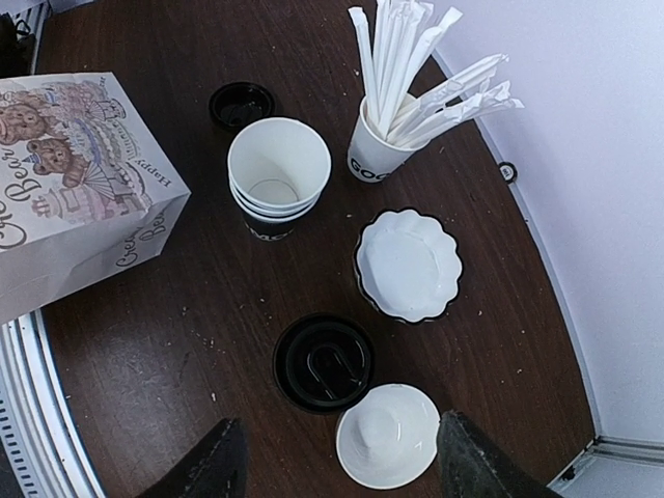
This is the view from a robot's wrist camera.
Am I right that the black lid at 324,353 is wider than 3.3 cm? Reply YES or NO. YES
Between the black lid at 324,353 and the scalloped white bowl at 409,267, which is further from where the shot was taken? The scalloped white bowl
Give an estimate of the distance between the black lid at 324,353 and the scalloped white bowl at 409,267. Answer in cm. Roughly 20.1 cm
